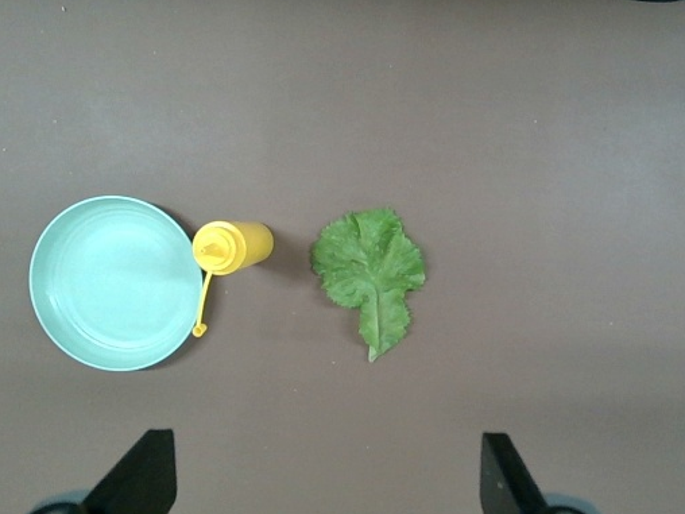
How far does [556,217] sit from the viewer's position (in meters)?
0.57

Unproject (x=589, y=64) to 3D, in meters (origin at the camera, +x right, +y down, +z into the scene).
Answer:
(0.271, -0.211, 0.554)

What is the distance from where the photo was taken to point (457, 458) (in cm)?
60.4

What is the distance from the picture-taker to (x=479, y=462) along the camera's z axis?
602mm

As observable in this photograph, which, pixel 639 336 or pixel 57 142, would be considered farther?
pixel 57 142

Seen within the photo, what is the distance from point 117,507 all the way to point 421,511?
1.875 ft

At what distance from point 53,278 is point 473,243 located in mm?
483

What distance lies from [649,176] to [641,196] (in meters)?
0.02

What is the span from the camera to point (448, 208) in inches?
22.86

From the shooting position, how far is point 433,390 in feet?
1.97

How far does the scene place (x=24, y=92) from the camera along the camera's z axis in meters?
0.61

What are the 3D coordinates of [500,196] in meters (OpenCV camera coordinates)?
(0.177, -0.068, 0.574)

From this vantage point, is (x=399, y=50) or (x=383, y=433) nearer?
(x=399, y=50)

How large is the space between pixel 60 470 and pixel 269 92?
518 millimetres

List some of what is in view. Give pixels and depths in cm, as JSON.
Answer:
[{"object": "ruffled green lettuce leaf", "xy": [367, 273], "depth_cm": 58.4}, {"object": "round mint-green plastic plate", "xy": [115, 282], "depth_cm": 61.5}, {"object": "small yellow plastic squeeze bottle", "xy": [232, 248], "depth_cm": 45.0}]

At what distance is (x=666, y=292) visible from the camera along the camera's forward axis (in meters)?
0.57

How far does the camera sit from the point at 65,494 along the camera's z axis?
0.65m

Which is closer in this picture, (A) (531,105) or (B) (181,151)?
(A) (531,105)
